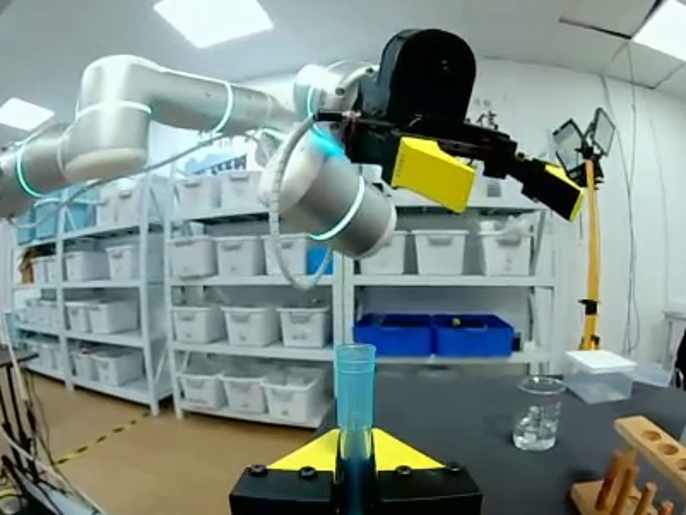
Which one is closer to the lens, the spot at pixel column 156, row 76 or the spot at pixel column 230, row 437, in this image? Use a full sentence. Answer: Of the spot at pixel column 156, row 76 and the spot at pixel column 230, row 437, the lower depth value goes to the spot at pixel column 156, row 76.
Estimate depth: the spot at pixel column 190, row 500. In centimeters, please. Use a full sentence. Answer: The spot at pixel column 190, row 500 is at a depth of 122 cm.
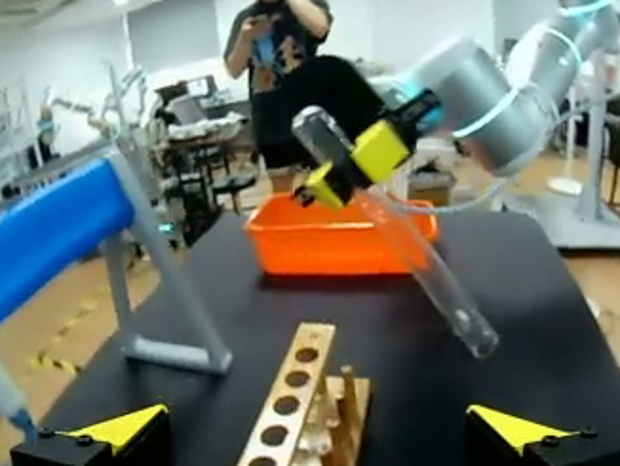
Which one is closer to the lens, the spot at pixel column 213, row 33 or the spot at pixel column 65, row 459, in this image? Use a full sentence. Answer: Of the spot at pixel column 213, row 33 and the spot at pixel column 65, row 459, the lower depth value goes to the spot at pixel column 65, row 459.
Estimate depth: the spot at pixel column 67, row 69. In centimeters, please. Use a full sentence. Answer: The spot at pixel column 67, row 69 is at a depth of 450 cm.
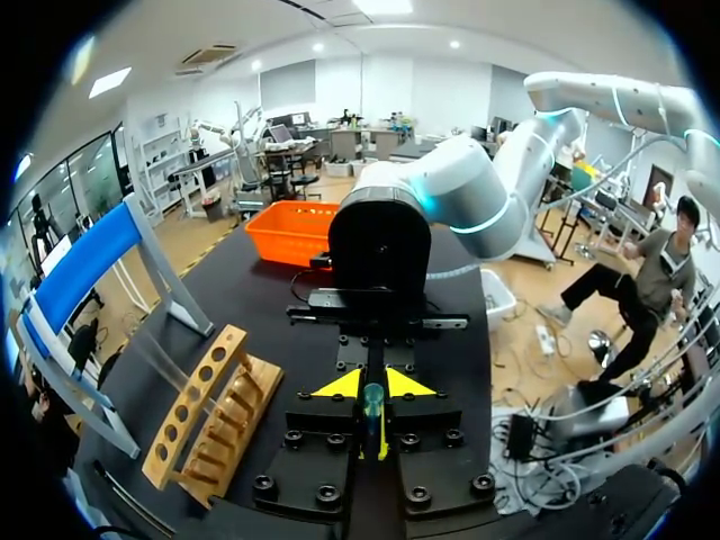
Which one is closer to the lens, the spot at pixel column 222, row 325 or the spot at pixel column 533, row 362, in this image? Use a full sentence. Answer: Of the spot at pixel column 222, row 325 and the spot at pixel column 533, row 362, the lower depth value goes to the spot at pixel column 222, row 325.
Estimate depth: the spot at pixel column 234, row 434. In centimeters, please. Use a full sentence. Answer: The spot at pixel column 234, row 434 is at a depth of 22 cm.
